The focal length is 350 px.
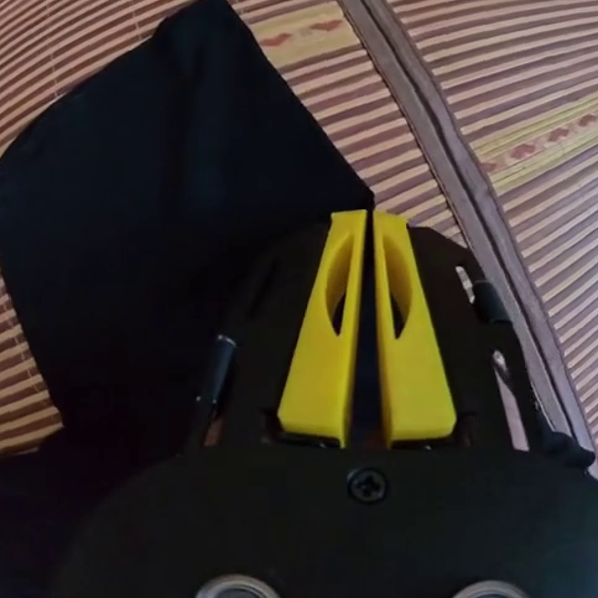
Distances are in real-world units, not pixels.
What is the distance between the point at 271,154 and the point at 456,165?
0.14 meters

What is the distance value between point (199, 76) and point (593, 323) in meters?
0.38

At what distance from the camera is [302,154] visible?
217mm

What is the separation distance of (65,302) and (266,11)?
263 mm

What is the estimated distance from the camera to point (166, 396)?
23.2 cm

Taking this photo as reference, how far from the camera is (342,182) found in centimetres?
21.8

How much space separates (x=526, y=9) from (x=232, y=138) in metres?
0.29

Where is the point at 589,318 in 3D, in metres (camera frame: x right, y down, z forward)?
(0.245, 0.032, 0.234)

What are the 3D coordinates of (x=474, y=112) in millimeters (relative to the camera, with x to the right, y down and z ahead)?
(133, -139, 215)

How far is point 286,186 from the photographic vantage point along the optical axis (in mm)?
217

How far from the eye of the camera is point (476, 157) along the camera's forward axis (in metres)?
0.22

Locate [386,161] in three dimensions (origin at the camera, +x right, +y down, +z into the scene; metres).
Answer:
(0.060, -0.095, 0.223)

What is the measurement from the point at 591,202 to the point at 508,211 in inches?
3.63

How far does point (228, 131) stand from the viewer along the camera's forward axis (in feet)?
0.70

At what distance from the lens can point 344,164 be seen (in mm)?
218

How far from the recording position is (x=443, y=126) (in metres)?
0.22

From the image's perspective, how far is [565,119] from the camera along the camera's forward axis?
0.689 feet

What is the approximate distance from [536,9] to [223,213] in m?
0.34
